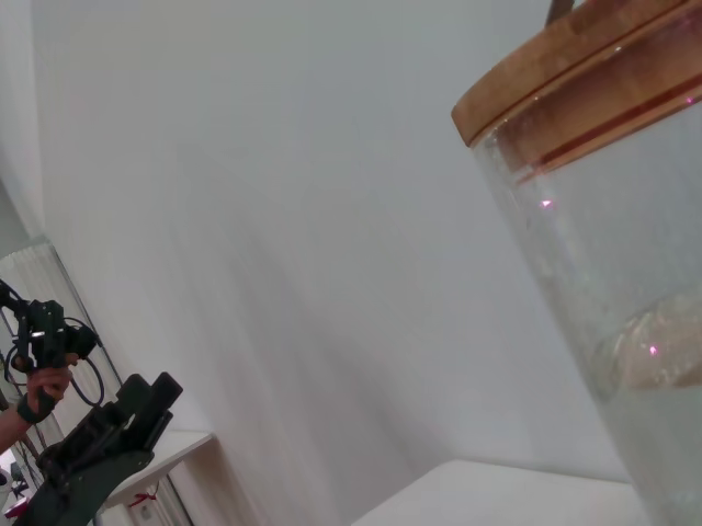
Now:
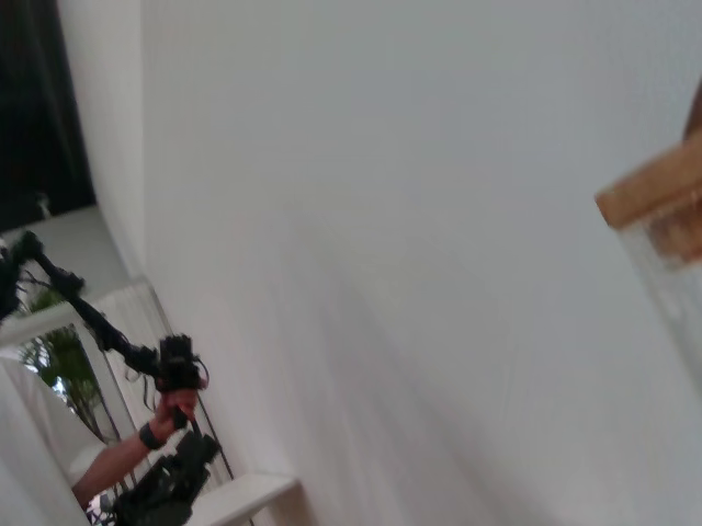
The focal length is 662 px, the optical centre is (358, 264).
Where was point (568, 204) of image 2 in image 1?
[460, 143]
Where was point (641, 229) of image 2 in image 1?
[490, 141]
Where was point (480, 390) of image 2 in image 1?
[384, 333]
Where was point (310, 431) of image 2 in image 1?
[224, 385]
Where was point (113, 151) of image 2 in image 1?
[1, 101]
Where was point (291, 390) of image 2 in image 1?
[202, 346]
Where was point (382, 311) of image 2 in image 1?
[287, 260]
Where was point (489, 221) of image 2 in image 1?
[386, 163]
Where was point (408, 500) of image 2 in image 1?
[321, 445]
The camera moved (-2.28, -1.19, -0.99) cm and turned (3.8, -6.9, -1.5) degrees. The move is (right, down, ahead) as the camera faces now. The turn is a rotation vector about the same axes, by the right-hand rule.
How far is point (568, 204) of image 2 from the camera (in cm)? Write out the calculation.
Match in image 1: (460, 143)
Lens distortion: small
Corrected for the turn = (460, 143) rotated by (-3.8, 6.9, 1.5) degrees = (545, 189)
Parallax in x = 545 - 568 = -23 px
Pixels from centre = 545 - 358 = 187 px
Depth = (focal length * move right - pixels from centre * move ahead) / parallax = (662 * (-2.28) - 187 * (-0.99)) / (-23) = (-1509.36 - (-185.13)) / (-23) = -1324.23 / (-23) = 57.6 cm
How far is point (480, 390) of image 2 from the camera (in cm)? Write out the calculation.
Match in image 1: (384, 333)
Lens distortion: small
Corrected for the turn = (384, 333) rotated by (-3.8, 6.9, 1.5) degrees = (463, 381)
Parallax in x = 463 - 480 = -17 px
Pixels from centre = 463 - 358 = 105 px
Depth = (focal length * move right - pixels from centre * move ahead) / parallax = (662 * (-2.28) - 105 * (-0.99)) / (-17) = (-1509.36 - (-103.95)) / (-17) = -1405.41 / (-17) = 82.7 cm
